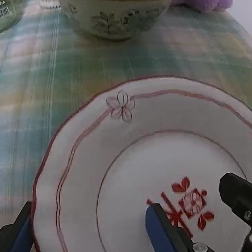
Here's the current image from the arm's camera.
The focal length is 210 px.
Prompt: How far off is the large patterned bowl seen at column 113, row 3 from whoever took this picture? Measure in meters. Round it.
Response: Roughly 0.14 meters

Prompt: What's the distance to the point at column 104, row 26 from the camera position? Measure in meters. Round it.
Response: Roughly 0.17 meters

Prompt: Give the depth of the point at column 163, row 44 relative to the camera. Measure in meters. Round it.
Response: Roughly 0.23 meters

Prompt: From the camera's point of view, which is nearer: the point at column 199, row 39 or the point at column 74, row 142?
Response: The point at column 74, row 142

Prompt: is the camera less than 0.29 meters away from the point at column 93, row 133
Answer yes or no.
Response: Yes

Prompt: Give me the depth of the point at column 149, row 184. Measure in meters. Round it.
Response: Roughly 0.13 meters

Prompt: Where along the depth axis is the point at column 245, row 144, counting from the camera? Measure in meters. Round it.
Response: Roughly 0.14 meters

